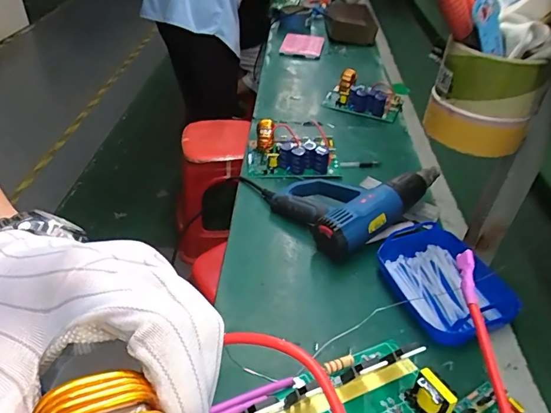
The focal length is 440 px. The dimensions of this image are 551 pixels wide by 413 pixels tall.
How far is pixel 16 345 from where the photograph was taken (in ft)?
0.518

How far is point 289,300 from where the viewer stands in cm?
66.9

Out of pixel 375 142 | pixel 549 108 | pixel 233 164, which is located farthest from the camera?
pixel 233 164

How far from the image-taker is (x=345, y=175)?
3.141ft

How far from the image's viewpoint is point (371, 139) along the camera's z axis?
3.517 ft

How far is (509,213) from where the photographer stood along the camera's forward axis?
0.653 metres

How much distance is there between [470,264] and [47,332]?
17.4 cm

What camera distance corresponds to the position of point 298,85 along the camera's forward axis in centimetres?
131.4

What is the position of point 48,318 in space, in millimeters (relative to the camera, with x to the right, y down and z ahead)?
(-82, 40, 157)

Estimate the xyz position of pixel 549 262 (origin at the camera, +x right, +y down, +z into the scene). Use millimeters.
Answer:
(503, 102, 800)

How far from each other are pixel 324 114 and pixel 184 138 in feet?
2.115

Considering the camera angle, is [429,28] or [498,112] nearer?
[498,112]

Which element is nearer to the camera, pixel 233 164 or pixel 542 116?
pixel 542 116

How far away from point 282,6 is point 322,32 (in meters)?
0.251

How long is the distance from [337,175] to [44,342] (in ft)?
2.672

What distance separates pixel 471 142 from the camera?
1.733 ft

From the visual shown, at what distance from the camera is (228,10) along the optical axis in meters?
1.536

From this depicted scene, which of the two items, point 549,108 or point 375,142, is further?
point 375,142

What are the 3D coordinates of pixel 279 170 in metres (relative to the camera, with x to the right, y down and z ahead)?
(0.008, -0.077, 0.931)

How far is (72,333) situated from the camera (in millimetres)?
149

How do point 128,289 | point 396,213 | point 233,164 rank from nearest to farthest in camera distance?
point 128,289 → point 396,213 → point 233,164

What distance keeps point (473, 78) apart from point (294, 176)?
477 millimetres

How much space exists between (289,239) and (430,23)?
4.309ft
